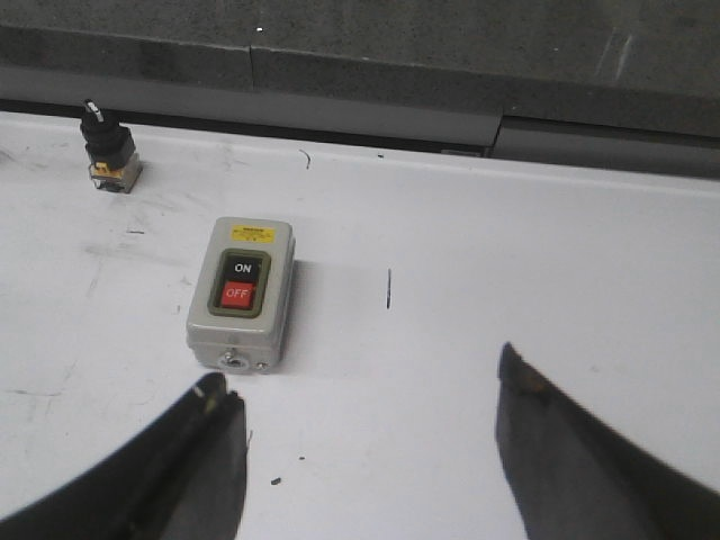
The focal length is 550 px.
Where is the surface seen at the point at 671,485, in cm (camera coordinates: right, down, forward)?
(3.9, 2.8, 7.0)

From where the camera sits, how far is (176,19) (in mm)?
470

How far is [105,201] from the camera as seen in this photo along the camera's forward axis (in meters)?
0.463

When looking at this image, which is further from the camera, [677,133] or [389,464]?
[677,133]

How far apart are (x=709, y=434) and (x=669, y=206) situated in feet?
0.720

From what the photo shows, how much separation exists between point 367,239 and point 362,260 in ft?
0.075

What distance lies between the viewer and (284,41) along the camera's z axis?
461 millimetres

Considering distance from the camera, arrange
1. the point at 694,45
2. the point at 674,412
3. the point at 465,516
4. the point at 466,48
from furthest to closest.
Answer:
the point at 694,45, the point at 466,48, the point at 674,412, the point at 465,516

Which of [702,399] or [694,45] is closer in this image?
[702,399]

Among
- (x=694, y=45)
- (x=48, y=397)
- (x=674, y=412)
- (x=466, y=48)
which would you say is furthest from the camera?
(x=694, y=45)

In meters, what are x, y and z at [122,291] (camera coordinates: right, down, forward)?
(-0.172, 0.026, 0.409)

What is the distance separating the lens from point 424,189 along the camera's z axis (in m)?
0.500

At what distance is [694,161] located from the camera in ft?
1.718

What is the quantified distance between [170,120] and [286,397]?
1.011 ft

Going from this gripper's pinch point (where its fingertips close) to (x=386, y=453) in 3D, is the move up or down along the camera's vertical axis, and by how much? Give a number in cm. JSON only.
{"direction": "down", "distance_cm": 9.1}

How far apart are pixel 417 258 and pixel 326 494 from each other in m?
0.196

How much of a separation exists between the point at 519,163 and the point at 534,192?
0.038 meters

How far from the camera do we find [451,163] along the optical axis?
522mm

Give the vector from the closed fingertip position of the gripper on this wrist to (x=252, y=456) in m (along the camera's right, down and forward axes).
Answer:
(-0.067, 0.090, 0.224)

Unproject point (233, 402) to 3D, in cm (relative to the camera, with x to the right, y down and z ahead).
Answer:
(-2.4, 2.8, 10.9)

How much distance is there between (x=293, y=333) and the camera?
39.7 centimetres

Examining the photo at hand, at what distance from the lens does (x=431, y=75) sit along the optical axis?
1.505 ft

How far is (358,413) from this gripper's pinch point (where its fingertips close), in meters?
0.256

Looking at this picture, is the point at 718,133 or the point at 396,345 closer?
the point at 396,345

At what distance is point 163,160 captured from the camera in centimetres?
49.9

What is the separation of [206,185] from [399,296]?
197 millimetres

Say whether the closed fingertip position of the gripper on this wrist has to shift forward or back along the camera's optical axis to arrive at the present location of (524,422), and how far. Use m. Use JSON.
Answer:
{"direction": "back", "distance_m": 0.019}
